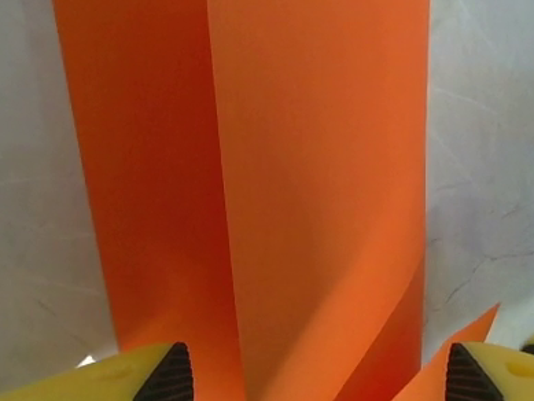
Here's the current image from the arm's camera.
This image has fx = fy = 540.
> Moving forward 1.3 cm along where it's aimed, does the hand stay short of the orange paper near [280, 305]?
yes
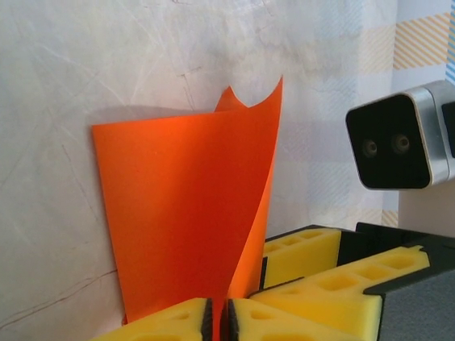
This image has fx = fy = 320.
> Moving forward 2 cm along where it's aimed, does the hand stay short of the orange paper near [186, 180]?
yes
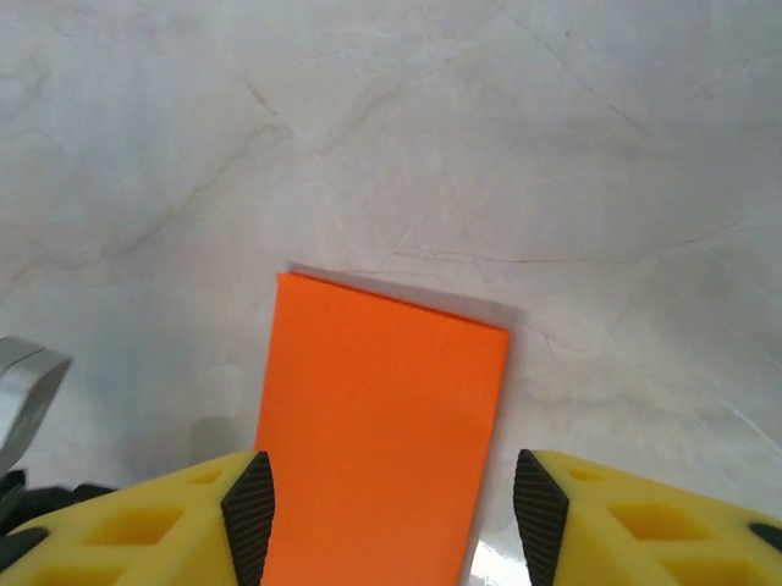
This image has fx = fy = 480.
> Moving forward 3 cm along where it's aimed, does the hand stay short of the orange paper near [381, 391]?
yes
